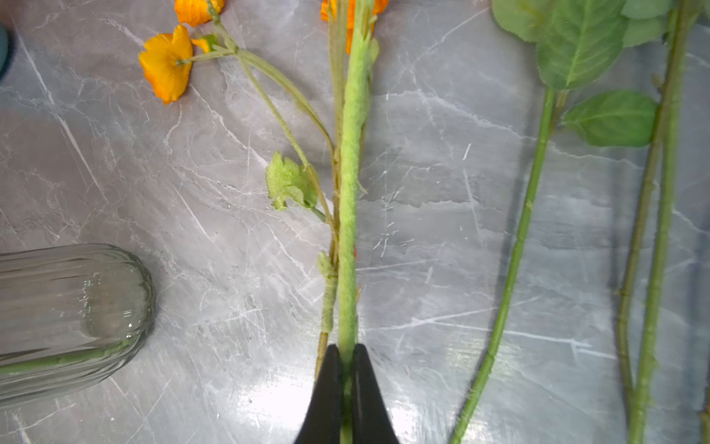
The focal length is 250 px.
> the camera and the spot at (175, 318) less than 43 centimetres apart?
yes
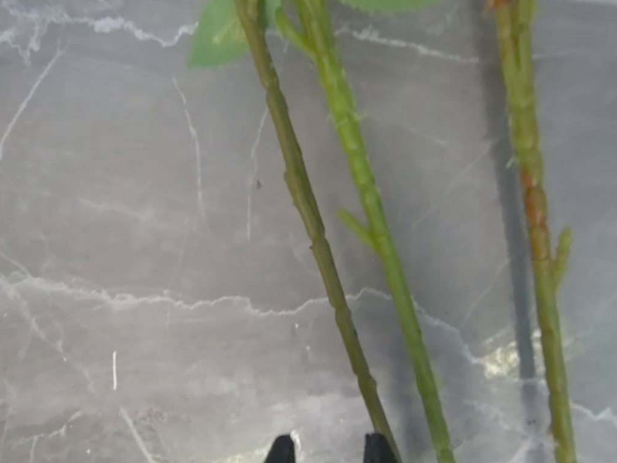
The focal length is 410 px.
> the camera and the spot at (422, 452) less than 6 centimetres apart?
no
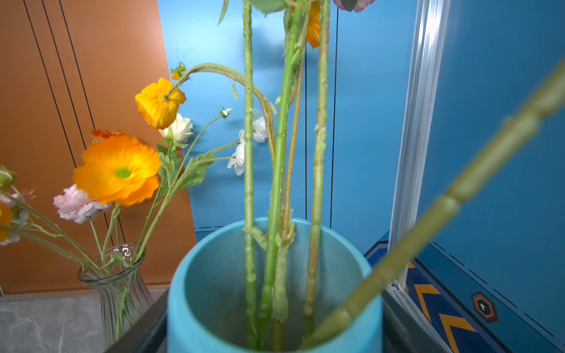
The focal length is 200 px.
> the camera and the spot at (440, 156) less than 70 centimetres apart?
yes
